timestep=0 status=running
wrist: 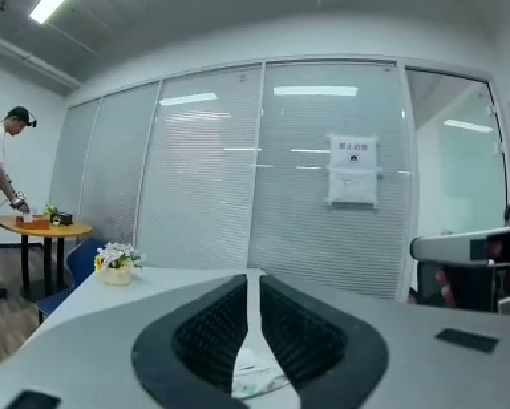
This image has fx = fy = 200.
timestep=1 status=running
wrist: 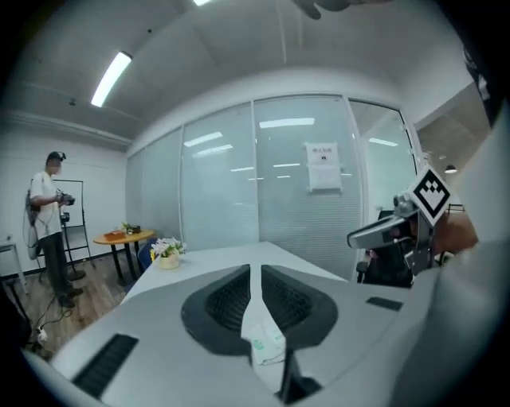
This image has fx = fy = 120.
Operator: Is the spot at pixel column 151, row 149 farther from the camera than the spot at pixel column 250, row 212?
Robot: Yes
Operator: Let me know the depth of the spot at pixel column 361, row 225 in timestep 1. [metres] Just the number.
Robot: 0.98
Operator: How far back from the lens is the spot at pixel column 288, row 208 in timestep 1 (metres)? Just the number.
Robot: 1.18
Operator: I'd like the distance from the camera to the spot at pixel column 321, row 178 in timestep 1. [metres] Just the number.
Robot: 1.08
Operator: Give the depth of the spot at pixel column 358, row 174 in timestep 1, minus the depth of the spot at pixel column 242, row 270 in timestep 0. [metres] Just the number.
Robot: -0.44
